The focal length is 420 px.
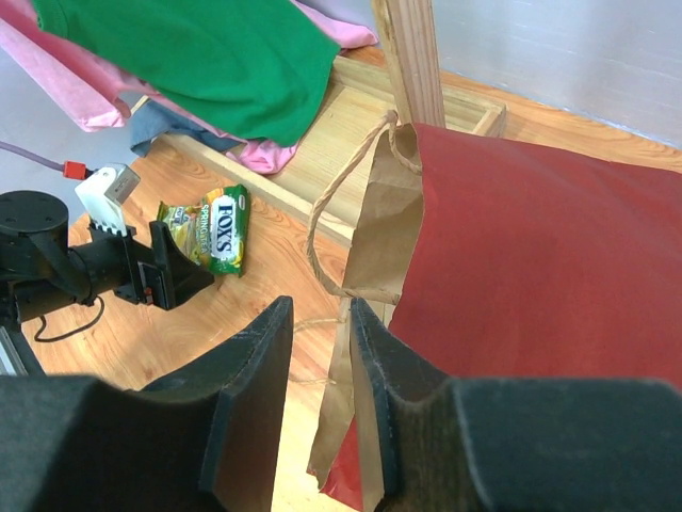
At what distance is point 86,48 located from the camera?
0.465 m

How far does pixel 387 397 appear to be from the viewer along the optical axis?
0.209ft

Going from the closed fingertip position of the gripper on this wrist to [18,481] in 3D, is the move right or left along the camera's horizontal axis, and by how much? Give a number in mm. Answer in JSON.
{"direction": "left", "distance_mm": 16}

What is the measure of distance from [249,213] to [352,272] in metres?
0.238

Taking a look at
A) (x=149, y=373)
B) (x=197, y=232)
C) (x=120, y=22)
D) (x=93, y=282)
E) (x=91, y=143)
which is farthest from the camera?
(x=91, y=143)

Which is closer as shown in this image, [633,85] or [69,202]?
[633,85]

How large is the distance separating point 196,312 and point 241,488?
515 mm

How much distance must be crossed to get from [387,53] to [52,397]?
0.328 metres

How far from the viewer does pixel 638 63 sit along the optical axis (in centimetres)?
40.8

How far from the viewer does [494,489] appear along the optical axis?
28mm

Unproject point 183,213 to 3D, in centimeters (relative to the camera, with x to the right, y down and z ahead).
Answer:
(-22.6, -5.8, 60.7)

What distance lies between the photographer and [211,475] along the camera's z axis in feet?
0.197

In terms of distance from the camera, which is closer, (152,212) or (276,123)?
(276,123)

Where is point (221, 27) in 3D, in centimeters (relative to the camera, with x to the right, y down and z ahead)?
(-16.2, -31.3, 56.9)

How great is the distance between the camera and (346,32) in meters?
0.653

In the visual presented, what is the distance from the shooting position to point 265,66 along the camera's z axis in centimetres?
60.0

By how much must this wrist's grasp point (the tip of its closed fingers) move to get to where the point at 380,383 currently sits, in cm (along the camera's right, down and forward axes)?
(1.4, 0.4, -7.5)

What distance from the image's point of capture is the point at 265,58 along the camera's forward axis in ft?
1.968

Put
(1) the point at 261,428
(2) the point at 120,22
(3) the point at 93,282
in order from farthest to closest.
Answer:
(2) the point at 120,22 > (3) the point at 93,282 > (1) the point at 261,428

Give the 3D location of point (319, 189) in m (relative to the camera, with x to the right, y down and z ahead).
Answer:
(-0.026, -0.089, 0.575)

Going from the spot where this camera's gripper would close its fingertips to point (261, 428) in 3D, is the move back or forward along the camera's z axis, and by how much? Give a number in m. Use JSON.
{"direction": "back", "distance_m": 0.059}

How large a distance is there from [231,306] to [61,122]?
0.455 meters

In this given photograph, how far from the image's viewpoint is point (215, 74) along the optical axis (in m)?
0.567

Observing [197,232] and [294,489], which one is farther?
[197,232]

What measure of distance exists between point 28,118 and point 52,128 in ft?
0.116

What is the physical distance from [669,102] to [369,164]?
13.09 inches

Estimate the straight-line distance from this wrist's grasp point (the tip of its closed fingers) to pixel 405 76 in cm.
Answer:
24.6
